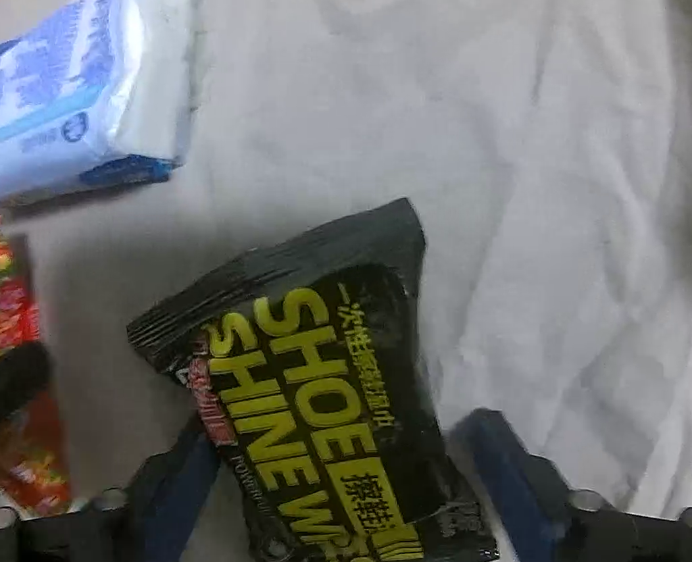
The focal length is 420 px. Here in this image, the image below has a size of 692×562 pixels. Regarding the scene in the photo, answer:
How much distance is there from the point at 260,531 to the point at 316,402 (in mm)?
43

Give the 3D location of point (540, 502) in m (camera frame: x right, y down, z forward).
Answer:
(0.038, 0.042, 0.064)

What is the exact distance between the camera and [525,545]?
0.065 meters

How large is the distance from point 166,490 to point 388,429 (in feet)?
0.161

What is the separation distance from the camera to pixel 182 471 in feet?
0.253

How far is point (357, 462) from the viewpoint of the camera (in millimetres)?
85

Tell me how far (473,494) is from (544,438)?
25 millimetres

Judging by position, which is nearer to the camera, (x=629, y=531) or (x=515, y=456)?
(x=629, y=531)

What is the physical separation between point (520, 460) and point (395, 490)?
0.097 ft

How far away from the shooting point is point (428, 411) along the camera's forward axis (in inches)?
3.31

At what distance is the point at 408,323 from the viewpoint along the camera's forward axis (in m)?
0.080

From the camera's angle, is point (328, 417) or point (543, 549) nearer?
point (543, 549)

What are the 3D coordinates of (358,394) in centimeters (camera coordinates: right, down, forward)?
(0.3, 2.3, 8.2)

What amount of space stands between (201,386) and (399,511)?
0.055 meters

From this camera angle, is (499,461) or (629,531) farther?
(499,461)

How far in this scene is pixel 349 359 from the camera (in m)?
0.081

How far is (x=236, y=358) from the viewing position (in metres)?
0.083

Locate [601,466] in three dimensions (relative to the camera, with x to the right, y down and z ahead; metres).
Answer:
(0.075, 0.052, 0.093)

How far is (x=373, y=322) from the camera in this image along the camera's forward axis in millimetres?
80

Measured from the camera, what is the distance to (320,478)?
0.086 meters

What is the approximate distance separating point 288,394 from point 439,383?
4.0 centimetres
